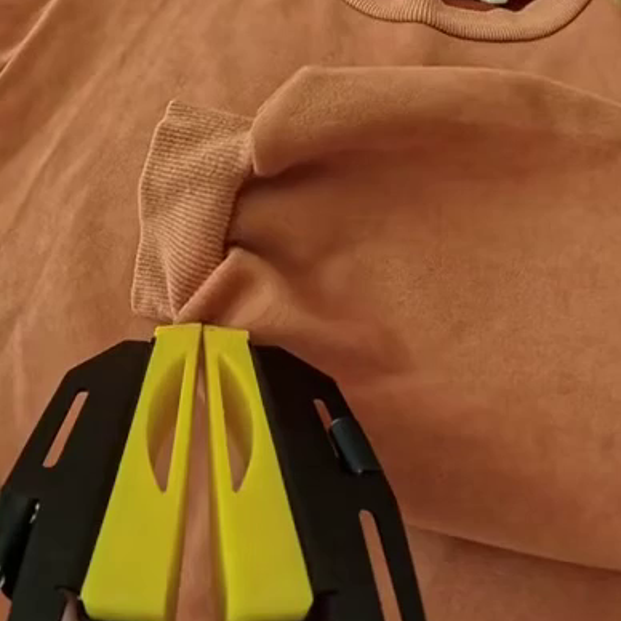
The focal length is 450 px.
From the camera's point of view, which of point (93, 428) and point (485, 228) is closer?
point (93, 428)

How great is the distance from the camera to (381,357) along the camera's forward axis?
20.0cm

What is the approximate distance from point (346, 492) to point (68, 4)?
37.8 cm

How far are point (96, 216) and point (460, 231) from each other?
19.7cm

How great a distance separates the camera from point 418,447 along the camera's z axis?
188 millimetres

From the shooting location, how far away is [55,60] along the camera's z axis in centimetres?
26.0

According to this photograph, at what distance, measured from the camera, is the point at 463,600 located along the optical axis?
174 millimetres

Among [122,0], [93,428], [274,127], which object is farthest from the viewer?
[122,0]

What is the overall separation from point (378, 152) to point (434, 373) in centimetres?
10.1

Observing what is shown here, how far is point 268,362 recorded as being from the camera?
0.10 m

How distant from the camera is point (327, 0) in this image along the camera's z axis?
26.0 cm

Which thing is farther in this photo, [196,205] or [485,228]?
[485,228]

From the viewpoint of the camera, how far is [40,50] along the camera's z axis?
10.10 inches

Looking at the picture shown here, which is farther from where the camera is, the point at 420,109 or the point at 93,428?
the point at 420,109

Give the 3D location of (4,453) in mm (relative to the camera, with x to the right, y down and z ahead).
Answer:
(-166, 79, 199)

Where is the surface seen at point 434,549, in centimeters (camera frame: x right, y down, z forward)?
(5.9, 10.3, 18.1)

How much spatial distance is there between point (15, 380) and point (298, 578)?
0.721ft

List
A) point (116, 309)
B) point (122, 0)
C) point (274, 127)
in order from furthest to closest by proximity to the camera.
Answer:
point (122, 0), point (116, 309), point (274, 127)

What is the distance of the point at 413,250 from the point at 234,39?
180 millimetres

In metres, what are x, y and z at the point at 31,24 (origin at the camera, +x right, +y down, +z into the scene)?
(-0.205, -0.234, 0.267)

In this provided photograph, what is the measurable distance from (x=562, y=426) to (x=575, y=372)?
27mm

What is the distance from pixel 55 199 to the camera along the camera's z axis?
9.41 inches

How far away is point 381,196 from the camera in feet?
0.69
